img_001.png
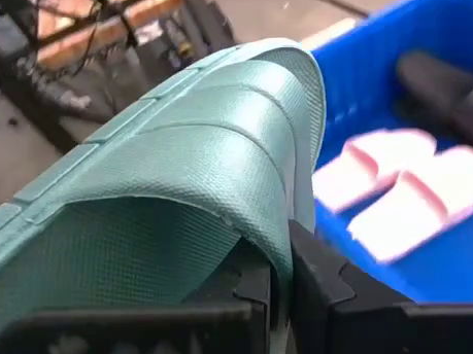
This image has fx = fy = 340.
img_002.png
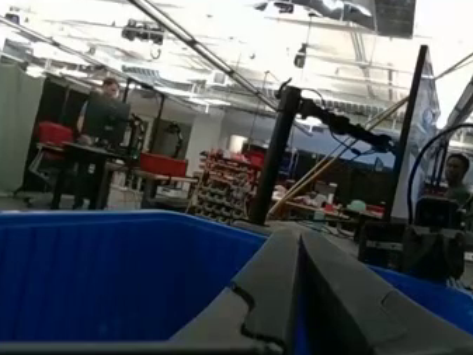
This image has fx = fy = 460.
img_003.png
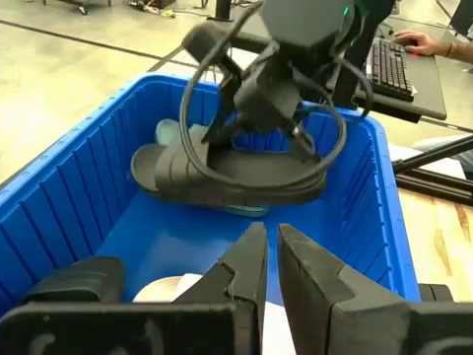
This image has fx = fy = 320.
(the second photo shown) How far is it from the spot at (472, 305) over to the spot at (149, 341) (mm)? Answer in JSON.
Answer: {"estimate_mm": 409}
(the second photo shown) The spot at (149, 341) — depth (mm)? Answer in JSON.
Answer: {"estimate_mm": 627}
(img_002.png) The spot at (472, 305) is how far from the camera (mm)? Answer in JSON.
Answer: {"estimate_mm": 468}
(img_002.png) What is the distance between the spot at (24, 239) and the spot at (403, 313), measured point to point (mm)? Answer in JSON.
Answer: {"estimate_mm": 406}
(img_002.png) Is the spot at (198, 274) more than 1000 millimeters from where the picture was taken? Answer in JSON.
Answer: {"estimate": false}
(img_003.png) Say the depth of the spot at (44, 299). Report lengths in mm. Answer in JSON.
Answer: {"estimate_mm": 354}
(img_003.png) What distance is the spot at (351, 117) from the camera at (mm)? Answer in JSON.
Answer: {"estimate_mm": 555}
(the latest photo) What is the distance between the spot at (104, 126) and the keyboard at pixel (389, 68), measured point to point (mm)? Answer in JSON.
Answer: {"estimate_mm": 901}
